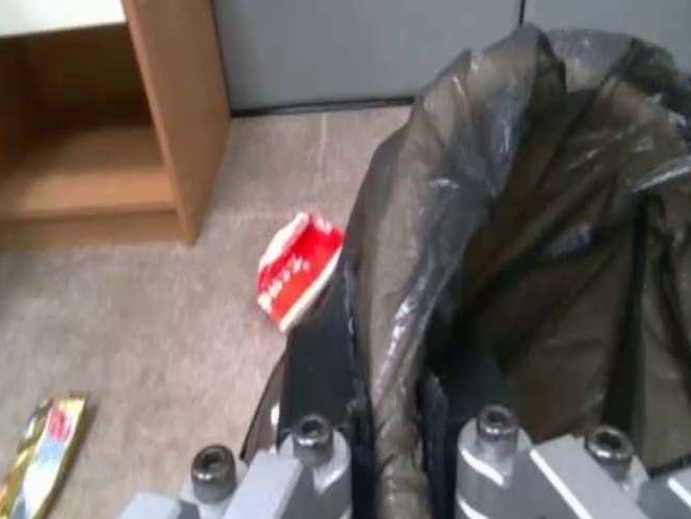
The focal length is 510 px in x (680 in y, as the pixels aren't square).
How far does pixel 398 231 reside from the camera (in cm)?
12.1

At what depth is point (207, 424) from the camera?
0.637m

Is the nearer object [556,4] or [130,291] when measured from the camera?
[130,291]

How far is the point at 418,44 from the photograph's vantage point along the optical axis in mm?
1017

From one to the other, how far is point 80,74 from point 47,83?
2.87 inches

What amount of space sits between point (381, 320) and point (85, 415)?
25.91 inches

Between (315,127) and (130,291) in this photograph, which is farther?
(315,127)

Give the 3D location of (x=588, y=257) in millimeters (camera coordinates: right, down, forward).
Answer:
(77, 0, 165)

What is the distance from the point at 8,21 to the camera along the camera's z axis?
2.157 feet

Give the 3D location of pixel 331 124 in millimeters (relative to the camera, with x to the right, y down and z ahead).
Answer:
(-31, -205, 1064)

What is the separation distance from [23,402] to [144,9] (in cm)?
42.4

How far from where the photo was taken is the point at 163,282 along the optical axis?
2.627 feet

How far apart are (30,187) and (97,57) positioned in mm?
255

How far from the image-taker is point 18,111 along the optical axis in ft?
3.129

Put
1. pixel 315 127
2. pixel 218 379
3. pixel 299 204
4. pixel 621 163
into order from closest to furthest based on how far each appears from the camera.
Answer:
pixel 621 163, pixel 218 379, pixel 299 204, pixel 315 127

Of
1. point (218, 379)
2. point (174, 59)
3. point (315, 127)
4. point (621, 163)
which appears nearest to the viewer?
point (621, 163)

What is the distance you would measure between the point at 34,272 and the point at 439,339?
888mm

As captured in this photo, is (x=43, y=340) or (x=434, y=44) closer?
(x=43, y=340)

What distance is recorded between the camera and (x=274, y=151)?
1014mm

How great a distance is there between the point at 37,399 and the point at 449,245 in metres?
0.721

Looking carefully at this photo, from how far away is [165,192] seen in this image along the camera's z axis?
83.5 centimetres

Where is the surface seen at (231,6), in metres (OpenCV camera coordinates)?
(-0.219, -0.360, 0.994)

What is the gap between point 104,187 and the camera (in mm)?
852
